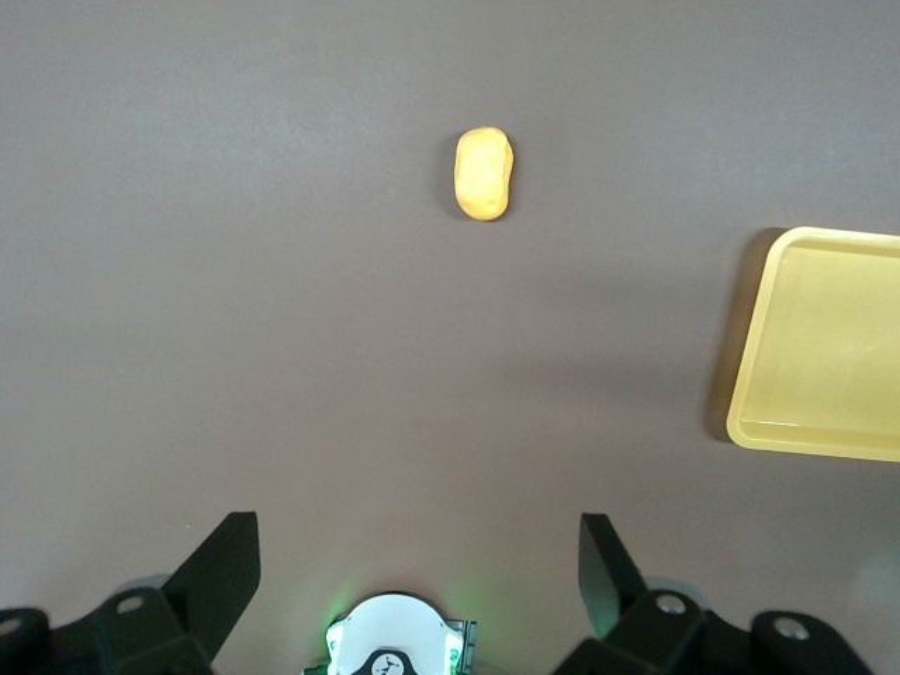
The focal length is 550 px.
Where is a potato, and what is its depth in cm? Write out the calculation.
Pixel: (484, 175)
Opposite edges: (477, 220), (488, 127)
Size in the image = sqrt((488 - 477)^2 + (220 - 127)^2) = 94 px
Real size: about 9.1 cm
Distance = focal length * real size / size in the image = 550 * 9.1 / 94 = 53.2 cm
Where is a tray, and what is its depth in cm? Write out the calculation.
Pixel: (831, 352)
Opposite edges: (811, 453), (831, 230)
Size in the image = sqrt((831 - 811)^2 + (453 - 230)^2) = 224 px
Real size: about 26.4 cm
Distance = focal length * real size / size in the image = 550 * 26.4 / 224 = 64.8 cm
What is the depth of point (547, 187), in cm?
59.8
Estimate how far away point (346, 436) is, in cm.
67.6
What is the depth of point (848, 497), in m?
0.682
